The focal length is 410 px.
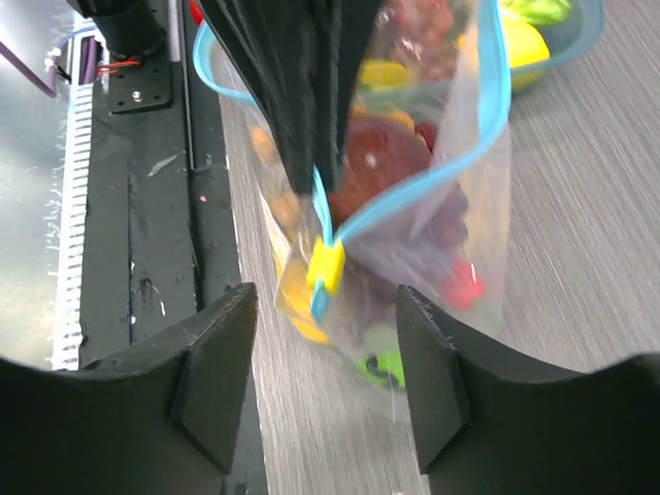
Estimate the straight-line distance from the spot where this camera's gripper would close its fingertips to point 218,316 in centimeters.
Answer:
4.9

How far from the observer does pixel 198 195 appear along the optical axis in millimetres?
421

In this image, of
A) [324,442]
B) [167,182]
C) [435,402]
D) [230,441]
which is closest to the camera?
[435,402]

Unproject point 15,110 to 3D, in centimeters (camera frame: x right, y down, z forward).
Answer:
(-35.9, -15.5, 45.4)

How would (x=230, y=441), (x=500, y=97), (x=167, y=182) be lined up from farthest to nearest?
(x=167, y=182)
(x=500, y=97)
(x=230, y=441)

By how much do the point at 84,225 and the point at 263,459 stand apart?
27.8cm

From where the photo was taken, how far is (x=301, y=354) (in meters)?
0.34

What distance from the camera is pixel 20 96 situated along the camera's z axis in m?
0.46

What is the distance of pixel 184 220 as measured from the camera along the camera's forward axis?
0.40m

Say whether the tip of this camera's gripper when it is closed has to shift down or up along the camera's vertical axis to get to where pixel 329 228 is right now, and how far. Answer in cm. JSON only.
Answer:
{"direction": "up", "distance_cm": 2.4}

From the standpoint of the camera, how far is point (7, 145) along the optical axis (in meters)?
0.43

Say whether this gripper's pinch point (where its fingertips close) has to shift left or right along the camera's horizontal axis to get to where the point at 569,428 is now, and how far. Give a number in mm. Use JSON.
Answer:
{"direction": "right", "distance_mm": 31}

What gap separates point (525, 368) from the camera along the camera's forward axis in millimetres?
73

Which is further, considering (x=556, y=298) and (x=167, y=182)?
(x=167, y=182)

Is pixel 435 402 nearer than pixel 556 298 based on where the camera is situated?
Yes

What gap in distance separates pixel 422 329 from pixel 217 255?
0.32m

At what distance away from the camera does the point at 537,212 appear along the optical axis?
0.39 meters

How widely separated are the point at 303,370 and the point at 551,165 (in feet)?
1.04

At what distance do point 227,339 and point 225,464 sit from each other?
35 millimetres

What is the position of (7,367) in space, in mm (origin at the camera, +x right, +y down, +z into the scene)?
(-33, 12, 41)

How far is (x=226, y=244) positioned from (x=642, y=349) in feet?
1.25

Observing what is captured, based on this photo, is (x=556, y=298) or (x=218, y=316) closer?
(x=218, y=316)

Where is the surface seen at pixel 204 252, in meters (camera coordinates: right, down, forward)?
(-0.125, 0.005, 0.397)

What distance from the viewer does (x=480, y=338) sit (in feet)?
0.31

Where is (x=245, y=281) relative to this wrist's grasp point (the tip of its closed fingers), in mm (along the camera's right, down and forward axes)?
(-76, 13, 222)

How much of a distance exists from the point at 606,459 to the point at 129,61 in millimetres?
550

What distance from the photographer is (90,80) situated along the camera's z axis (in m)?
0.47
